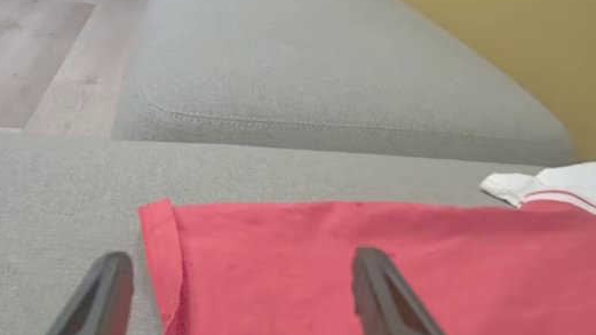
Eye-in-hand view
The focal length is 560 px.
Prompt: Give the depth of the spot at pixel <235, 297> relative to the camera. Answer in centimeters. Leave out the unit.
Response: 26.3

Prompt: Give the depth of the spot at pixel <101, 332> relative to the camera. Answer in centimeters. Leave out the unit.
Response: 8.1

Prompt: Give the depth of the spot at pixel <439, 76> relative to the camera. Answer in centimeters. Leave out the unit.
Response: 74.9

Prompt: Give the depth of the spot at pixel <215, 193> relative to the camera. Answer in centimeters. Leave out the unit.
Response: 37.5

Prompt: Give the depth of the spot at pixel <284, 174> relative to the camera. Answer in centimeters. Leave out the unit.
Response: 42.0

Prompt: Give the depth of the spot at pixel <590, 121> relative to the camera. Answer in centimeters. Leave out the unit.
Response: 77.1

